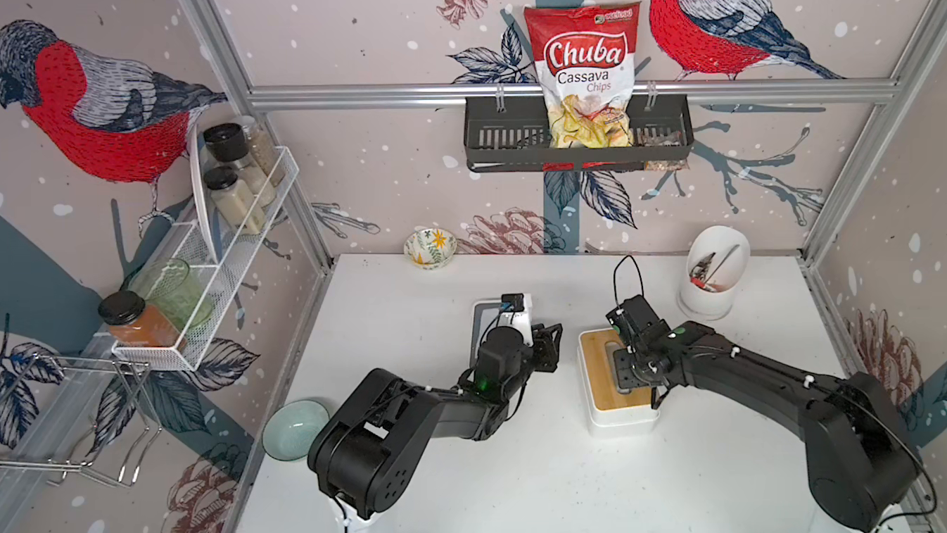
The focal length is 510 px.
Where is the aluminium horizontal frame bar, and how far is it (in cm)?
(768, 93), 96.1 cm
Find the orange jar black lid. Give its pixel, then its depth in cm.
(131, 320), 60.0 cm
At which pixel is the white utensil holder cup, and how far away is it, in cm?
(718, 260), 105.7 cm
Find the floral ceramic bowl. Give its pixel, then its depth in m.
(428, 248), 1.223 m
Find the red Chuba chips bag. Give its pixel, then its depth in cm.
(586, 55), 81.1 cm
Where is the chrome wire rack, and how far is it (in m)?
(95, 415), 0.656 m
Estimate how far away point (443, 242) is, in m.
1.222
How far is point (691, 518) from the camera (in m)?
0.843
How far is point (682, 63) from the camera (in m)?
0.944
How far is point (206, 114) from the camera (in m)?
0.859
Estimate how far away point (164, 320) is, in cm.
64.9
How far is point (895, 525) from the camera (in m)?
0.836
